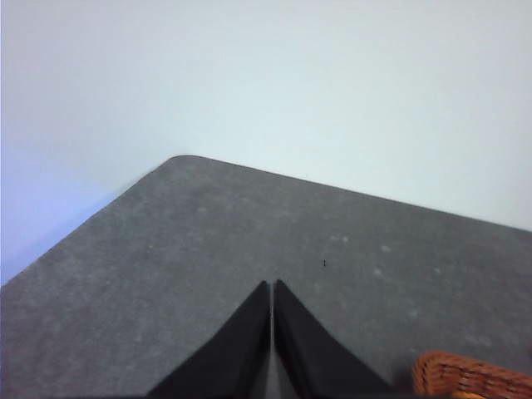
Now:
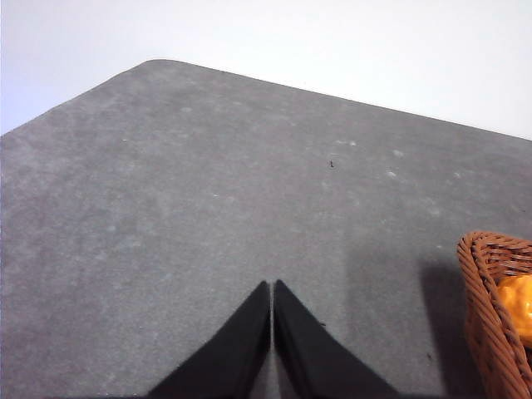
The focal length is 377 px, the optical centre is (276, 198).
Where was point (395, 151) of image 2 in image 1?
[383, 246]
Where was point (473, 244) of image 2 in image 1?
[424, 365]
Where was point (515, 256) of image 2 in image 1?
[464, 374]
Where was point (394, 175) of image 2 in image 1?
[379, 274]
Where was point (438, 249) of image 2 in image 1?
[411, 353]
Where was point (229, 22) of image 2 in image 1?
[241, 125]
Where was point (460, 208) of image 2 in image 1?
[436, 308]
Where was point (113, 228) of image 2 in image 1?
[140, 338]
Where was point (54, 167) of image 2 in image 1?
[94, 278]
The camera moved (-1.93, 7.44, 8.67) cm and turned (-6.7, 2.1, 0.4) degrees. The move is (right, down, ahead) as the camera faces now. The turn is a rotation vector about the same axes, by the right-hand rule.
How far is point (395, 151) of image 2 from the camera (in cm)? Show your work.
Same point in image 1: (383, 246)
Lens distortion: small
Without the rotation = (383, 246) rotated by (6.7, -2.1, -0.4) degrees = (368, 201)
Disparity in y = 201 - 151 = 50 px
Pixels from centre = 201 - 198 = 3 px
Depth = (focal length * move down - pixels from centre * move ahead) / disparity = (377 * 7.44 - 3 * 8.67) / 50 = (2804.88 - 26.01) / 50 = 2778.87 / 50 = 55.6 cm
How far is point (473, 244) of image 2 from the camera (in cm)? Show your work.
Same point in image 1: (424, 365)
Lens distortion: small
Without the rotation = (424, 365) rotated by (6.7, -2.1, -0.4) degrees = (403, 312)
Disparity in x = 403 - 473 = -70 px
Pixels from centre = 403 - 276 = 127 px
Depth = (focal length * move right - pixels from centre * move ahead) / disparity = (377 * (-1.93) - 127 * 8.67) / (-70) = (-727.61 - 1101.09) / (-70) = -1828.7 / (-70) = 26.1 cm
